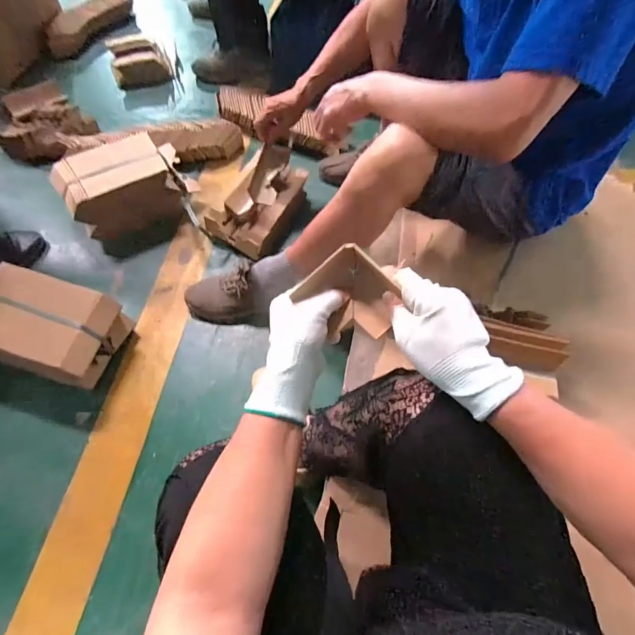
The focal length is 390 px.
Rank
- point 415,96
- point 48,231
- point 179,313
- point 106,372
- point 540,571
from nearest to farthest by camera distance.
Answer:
point 540,571 → point 415,96 → point 106,372 → point 179,313 → point 48,231

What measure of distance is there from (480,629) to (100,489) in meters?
0.660

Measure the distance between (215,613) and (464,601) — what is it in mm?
224

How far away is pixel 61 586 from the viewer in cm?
60.8

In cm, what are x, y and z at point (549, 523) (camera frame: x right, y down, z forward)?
(21.2, 18.9, 36.3)

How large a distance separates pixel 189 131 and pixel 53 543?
0.996m

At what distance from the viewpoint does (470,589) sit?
13.77 inches

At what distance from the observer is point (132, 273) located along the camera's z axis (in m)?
0.953

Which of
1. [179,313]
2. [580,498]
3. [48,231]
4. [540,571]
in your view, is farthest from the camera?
[48,231]

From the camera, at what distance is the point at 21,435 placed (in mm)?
755

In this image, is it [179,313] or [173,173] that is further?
[173,173]

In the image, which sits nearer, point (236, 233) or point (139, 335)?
point (139, 335)

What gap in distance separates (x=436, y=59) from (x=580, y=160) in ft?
1.038

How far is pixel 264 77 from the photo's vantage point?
4.612 feet

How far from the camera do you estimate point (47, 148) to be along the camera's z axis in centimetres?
108.2

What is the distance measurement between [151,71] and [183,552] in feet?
4.740

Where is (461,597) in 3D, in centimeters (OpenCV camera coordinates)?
(12.8, 25.1, 35.0)

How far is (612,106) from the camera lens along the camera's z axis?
592 mm

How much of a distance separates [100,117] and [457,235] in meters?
1.148

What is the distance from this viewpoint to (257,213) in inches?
37.97

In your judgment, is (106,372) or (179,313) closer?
(106,372)

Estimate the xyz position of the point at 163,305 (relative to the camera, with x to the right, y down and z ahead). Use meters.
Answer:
(-0.357, -0.029, 0.883)

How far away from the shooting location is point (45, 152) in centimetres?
108.1
